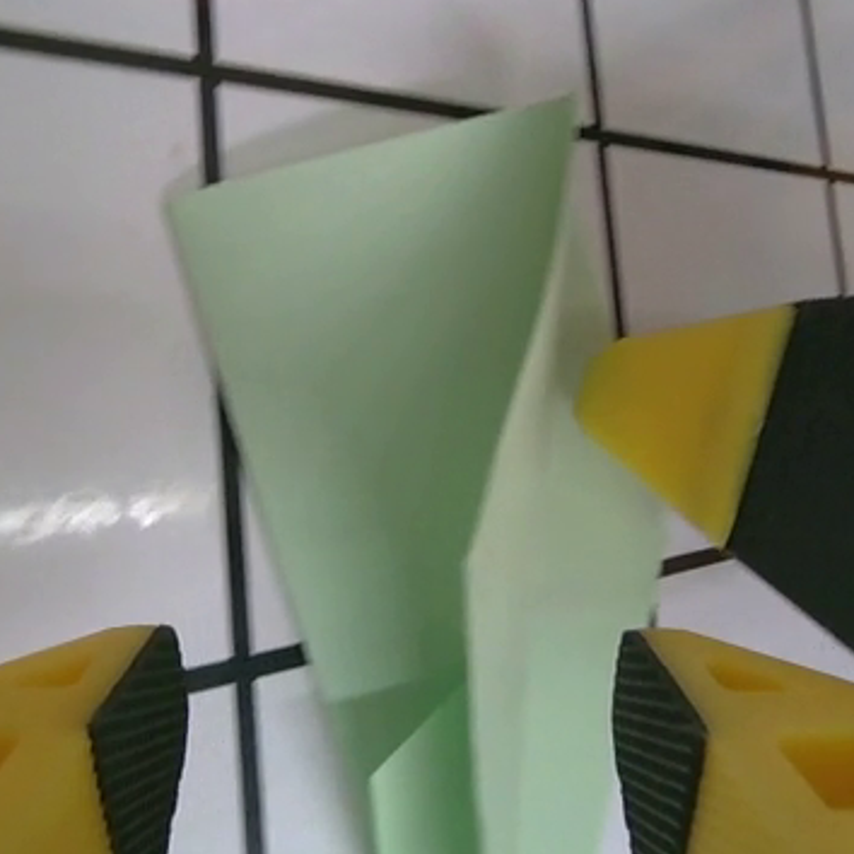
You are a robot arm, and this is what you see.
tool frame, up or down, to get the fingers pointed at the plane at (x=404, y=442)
down
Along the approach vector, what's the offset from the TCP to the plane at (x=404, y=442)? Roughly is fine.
8 centimetres
